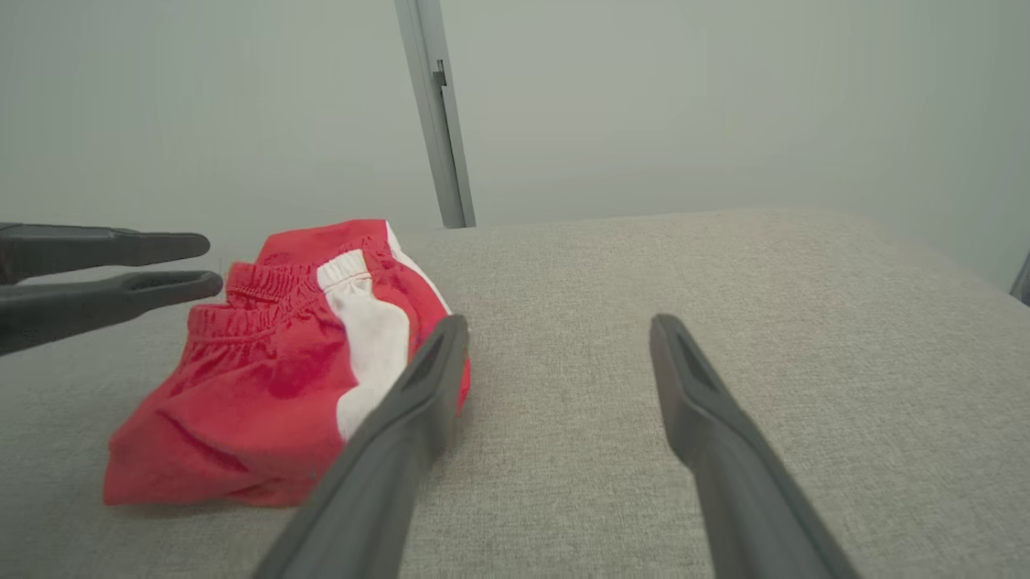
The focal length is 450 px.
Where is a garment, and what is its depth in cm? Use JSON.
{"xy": [299, 351], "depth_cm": 18.9}
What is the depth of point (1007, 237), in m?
0.761
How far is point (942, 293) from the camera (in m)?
0.307
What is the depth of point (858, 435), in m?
0.209
